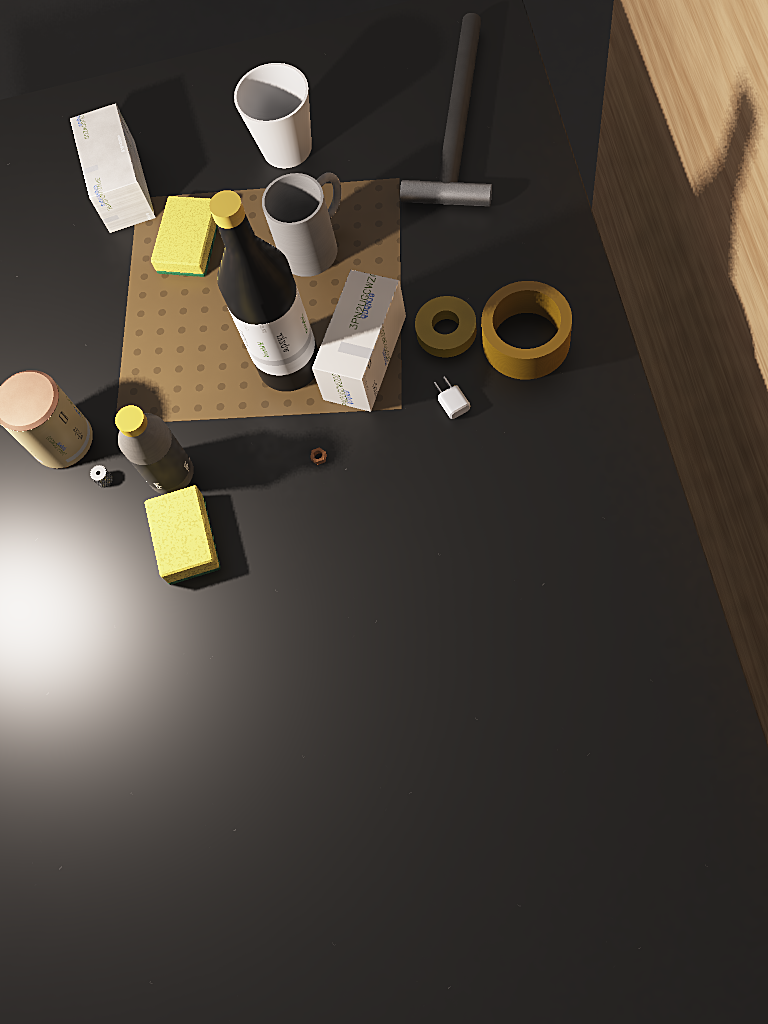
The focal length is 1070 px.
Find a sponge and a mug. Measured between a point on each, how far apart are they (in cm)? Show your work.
Sponge: at (185, 237), depth: about 131.5 cm
Mug: at (310, 234), depth: about 123.4 cm
Difference across the image: about 16.0 cm
Depth difference = 131.5 - 123.4 = 8.1 cm
Straight-line distance = sqrt(difference across the image^2 + depth difference^2) = sqrt(16.0^2 + 8.1^2) = 17.9 cm
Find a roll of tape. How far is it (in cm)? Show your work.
Pixel: (526, 302)
Opposite edges: (526, 281), (526, 378)
Size in the image = 378 - 281 = 97 px
True size: about 11.0 cm
Distance from the camera = focal length * true size / size in the image = 1070 * 11.0 / 97 = 121.3 cm
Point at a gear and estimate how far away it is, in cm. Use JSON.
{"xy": [101, 476], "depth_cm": 121.7}
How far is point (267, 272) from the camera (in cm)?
106.1
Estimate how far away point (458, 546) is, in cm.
116.0
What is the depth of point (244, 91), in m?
1.313
